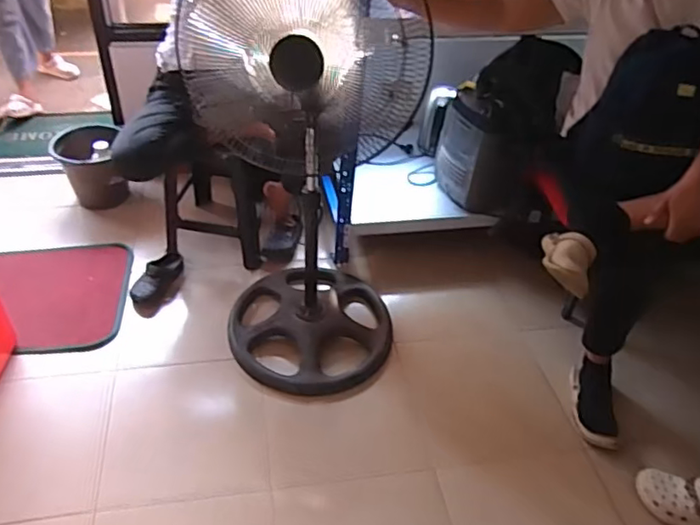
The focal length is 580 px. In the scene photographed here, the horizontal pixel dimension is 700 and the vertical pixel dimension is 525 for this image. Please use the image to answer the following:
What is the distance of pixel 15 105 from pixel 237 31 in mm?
1906

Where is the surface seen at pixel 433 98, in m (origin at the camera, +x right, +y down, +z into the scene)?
(0.304, -0.602, 2.112)

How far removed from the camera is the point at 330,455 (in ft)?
4.814

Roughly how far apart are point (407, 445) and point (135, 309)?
0.894m

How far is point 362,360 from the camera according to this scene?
64.60 inches

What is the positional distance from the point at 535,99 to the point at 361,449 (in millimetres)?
1117

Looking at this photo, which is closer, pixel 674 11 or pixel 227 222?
pixel 674 11

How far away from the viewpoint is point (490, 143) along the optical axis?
1719mm

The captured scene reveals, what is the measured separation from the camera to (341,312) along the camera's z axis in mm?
1728

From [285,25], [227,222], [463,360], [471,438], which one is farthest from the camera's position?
[227,222]

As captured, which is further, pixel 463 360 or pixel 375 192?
pixel 375 192

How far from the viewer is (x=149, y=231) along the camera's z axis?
2187 millimetres

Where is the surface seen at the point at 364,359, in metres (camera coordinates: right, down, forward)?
(0.040, 0.272, 1.645)

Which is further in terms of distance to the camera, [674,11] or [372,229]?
[372,229]

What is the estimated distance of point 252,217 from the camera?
184.7 cm

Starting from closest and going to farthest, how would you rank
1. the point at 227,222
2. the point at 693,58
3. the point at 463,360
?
the point at 693,58
the point at 463,360
the point at 227,222

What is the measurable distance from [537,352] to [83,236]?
64.94 inches

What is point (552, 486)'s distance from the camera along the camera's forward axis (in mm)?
1409

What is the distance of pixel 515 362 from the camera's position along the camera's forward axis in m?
1.694

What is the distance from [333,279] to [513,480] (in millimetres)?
763

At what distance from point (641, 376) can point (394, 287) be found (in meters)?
1.117

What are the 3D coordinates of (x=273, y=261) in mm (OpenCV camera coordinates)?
(-260, -6, 1955)

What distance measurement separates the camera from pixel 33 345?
5.327 feet
